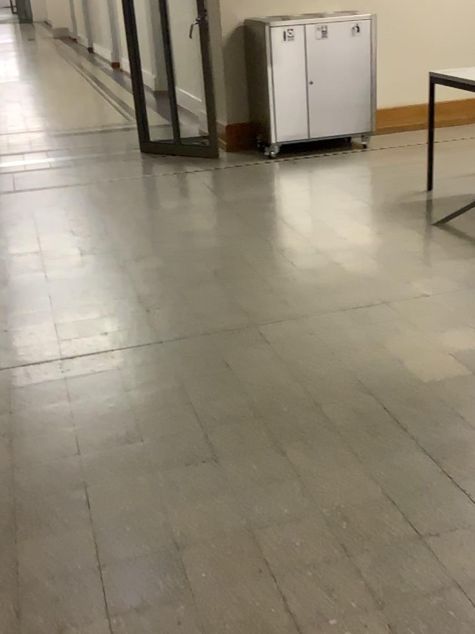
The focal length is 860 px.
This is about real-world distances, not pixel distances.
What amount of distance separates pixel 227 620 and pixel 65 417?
1224 millimetres

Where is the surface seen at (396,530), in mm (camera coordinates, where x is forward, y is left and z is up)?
(2209, -415, -556)

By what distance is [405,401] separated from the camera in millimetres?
2864

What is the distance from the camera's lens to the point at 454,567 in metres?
2.05

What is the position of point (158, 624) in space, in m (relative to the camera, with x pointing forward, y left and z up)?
(1.97, 0.18, -0.70)

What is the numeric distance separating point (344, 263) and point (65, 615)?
8.61ft

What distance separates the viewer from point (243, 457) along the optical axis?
2630 millimetres

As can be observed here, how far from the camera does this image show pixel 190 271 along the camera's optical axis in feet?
14.3

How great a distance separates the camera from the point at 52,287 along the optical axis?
4.30 m

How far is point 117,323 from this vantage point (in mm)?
3773

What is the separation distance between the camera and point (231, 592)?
2047mm

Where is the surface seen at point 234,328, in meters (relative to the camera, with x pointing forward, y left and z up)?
(3.61, 0.01, -0.05)

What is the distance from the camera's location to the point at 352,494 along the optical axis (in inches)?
94.0

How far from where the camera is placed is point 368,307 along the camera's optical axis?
3691mm
